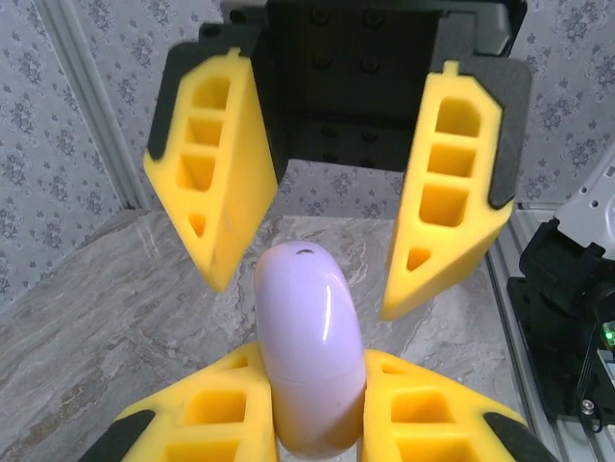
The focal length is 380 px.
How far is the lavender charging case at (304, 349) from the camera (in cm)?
7.2
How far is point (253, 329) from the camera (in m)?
0.50
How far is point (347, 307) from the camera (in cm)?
7.4
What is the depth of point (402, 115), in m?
0.14
